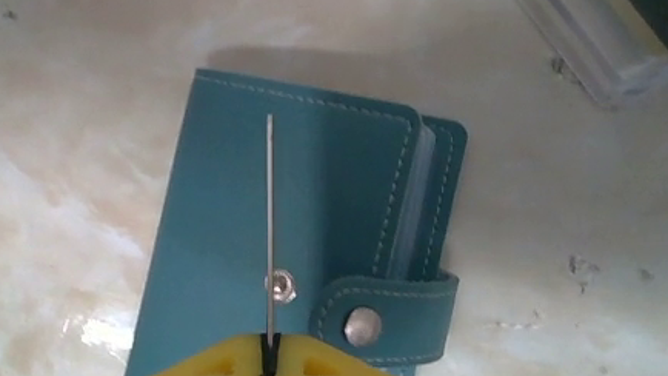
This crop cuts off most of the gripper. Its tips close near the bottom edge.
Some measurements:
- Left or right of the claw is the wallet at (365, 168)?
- right
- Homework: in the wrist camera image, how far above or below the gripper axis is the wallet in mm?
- 3 millimeters up
